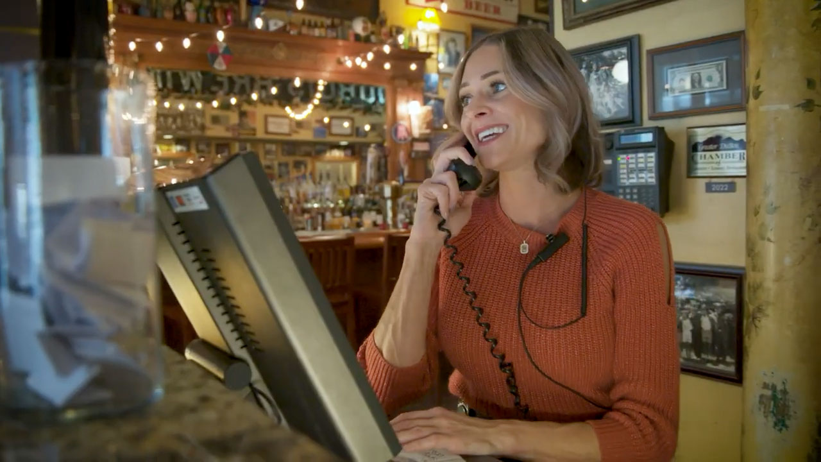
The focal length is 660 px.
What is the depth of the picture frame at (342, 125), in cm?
660.5
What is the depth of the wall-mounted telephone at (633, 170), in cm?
234.6
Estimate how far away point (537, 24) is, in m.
6.934
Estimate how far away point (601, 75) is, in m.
2.508
